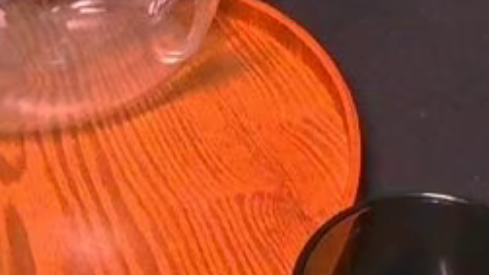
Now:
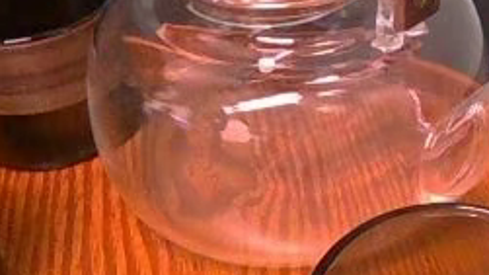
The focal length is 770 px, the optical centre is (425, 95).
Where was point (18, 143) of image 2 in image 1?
out of view
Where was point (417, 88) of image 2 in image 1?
out of view
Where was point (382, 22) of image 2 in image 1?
out of view
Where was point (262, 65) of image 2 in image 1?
out of view
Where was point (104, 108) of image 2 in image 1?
out of view
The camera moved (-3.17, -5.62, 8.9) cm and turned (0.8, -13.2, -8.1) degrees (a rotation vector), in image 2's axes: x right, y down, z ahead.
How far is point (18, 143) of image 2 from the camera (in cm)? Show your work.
In image 1: out of view, so can't triangulate
Depth by eye ≈ 29.7 cm
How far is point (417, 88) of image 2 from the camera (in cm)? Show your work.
In image 1: out of view, so can't triangulate
Depth by eye ≈ 24.3 cm
